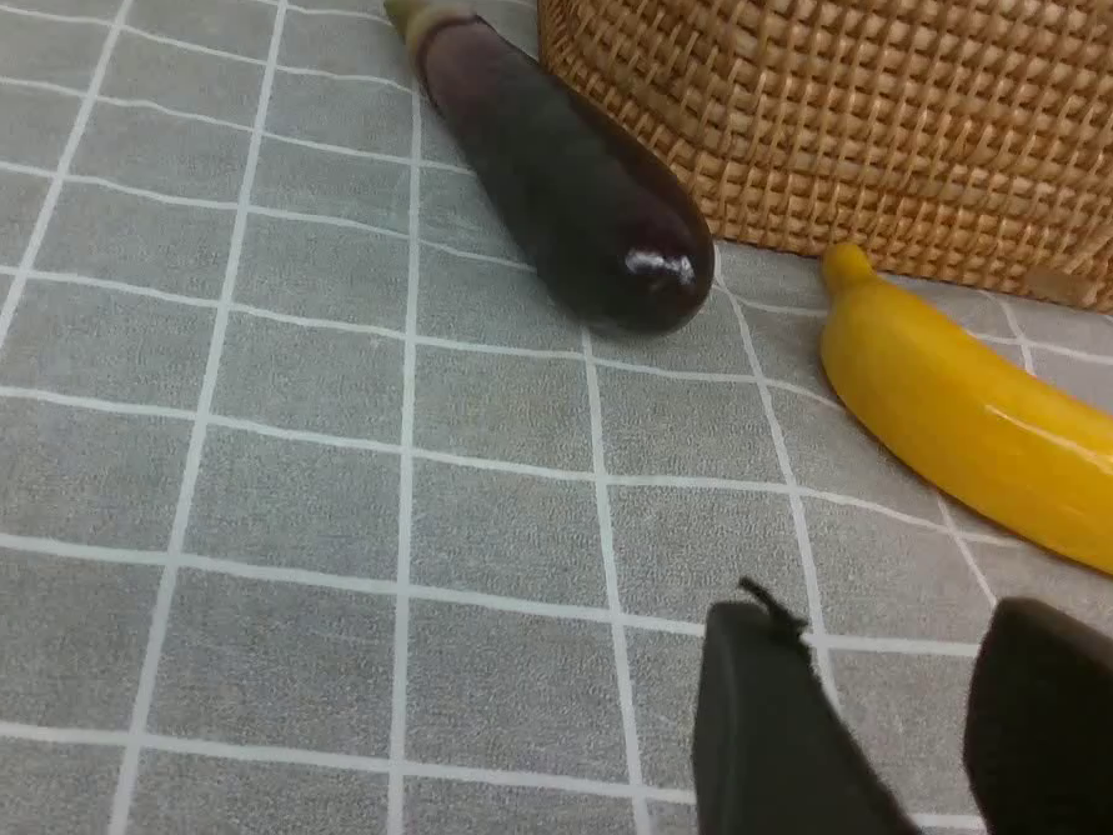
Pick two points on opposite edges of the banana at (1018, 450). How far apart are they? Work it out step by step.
Physical size ≈ 3.6 cm
Opposite edges: (983, 513), (1054, 389)
Size in pixels = √((1054 - 983)² + (513 - 389)²) = 143 px
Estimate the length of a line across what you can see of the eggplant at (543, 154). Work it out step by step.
Physical size ≈ 4.0 cm
Opposite edges: (486, 193), (604, 114)
Size in pixels = √((604 - 486)² + (193 - 114)²) = 142 px
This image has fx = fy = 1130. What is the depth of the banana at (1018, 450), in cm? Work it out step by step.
Distance = focal length · physical size / size in pixels = 1130 · 3.6 / 143 = 28.4 cm
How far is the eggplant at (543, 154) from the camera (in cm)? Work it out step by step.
Distance = focal length · physical size / size in pixels = 1130 · 4.0 / 142 = 31.8 cm
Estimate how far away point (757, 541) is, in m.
0.283
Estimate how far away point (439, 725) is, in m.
0.223
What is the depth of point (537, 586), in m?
0.255
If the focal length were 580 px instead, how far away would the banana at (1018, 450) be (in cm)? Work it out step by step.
Distance = focal length · physical size / size in pixels = 580 · 3.6 / 143 = 14.6 cm
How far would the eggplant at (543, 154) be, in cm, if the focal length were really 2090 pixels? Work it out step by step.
Distance = focal length · physical size / size in pixels = 2090 · 4.0 / 142 = 58.9 cm
